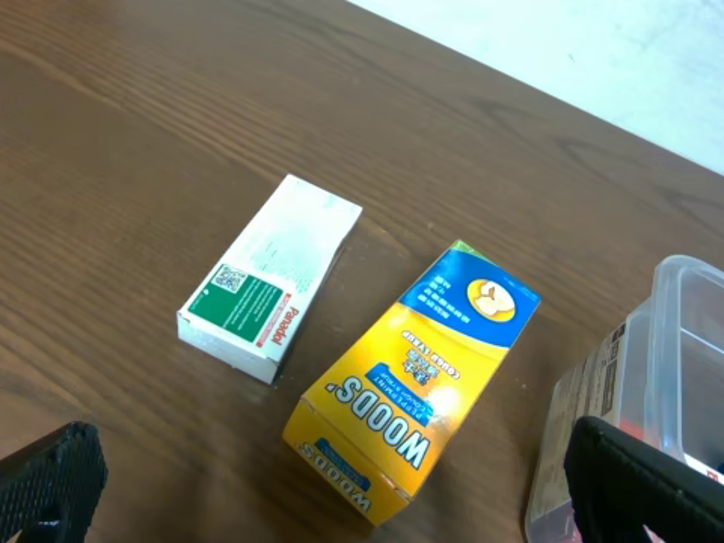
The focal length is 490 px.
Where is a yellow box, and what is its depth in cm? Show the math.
Position in the image: (382, 412)
Edges: (359, 341), (465, 415)
Span in the image = √((465 - 359)² + (415 - 341)²) = 129 px
Actual span ≈ 5.4 cm
Depth = focal length × actual span / span in the image = 490 × 5.4 / 129 = 20.5 cm
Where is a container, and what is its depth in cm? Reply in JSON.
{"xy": [723, 353], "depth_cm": 22.9}
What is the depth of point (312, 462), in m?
0.211
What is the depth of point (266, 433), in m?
0.222
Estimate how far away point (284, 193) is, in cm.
28.8
